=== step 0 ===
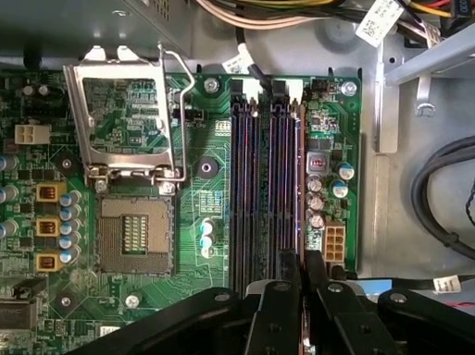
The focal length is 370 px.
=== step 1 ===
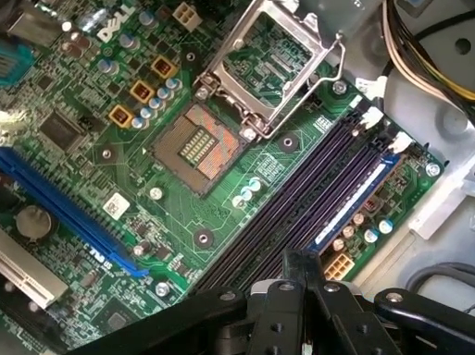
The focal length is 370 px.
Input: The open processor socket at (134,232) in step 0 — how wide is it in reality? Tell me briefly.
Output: I'd say 39 millimeters.
